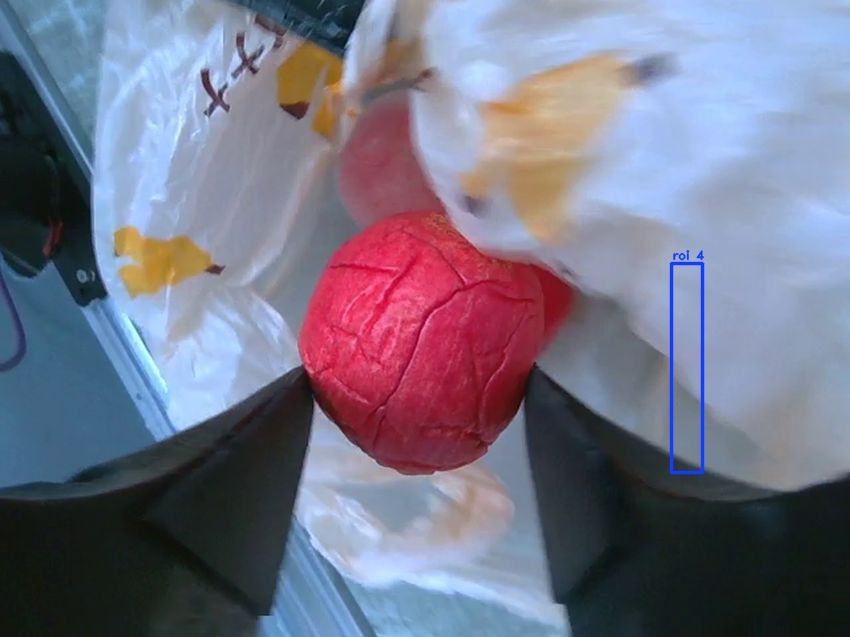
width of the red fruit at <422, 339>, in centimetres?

5.9cm

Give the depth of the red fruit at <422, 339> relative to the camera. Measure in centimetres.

12.0cm

